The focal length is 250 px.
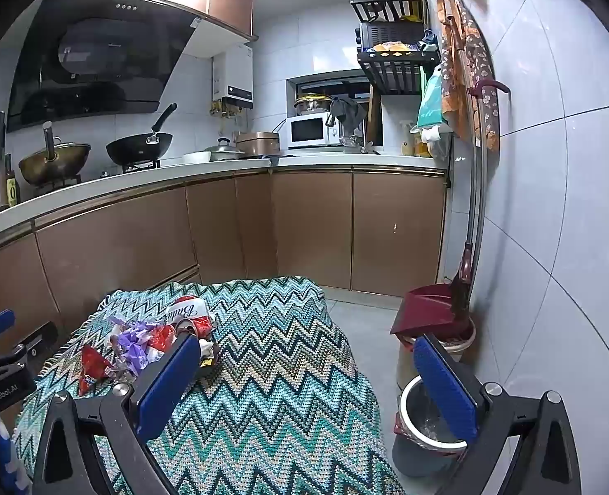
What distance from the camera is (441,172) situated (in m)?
0.988

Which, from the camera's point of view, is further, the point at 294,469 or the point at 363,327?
the point at 363,327

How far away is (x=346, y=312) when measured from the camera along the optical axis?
1.312 metres

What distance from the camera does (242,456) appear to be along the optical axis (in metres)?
0.213

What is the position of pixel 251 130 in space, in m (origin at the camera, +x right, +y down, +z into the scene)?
(-0.437, -0.972, 1.911)

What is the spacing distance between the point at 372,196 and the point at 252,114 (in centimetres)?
133.3

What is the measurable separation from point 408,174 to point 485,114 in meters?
0.504

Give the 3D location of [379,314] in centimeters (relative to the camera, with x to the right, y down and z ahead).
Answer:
(39.7, 35.1, 126.9)

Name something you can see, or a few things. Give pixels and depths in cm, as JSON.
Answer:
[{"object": "small lined trash bin", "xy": [428, 425], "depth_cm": 49.1}]

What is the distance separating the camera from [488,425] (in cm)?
4.4

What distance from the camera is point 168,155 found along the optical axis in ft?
4.277

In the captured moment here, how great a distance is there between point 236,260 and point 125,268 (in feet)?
1.860

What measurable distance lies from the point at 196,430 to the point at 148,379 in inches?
10.38

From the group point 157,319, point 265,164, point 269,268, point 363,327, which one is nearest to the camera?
point 157,319

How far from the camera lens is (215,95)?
1.483m

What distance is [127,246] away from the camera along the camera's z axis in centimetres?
64.1

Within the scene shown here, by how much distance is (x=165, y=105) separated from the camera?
1192mm

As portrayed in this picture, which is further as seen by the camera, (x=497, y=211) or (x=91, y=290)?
(x=497, y=211)
